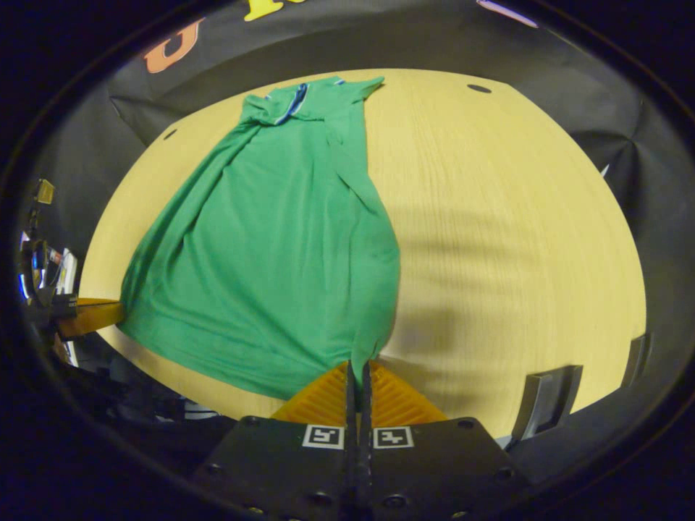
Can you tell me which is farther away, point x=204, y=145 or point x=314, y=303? Point x=204, y=145
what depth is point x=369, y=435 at 61 millimeters
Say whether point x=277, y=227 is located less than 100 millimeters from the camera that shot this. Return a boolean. False
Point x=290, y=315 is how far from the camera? 172 millimeters
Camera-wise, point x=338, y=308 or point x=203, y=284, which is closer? Point x=338, y=308
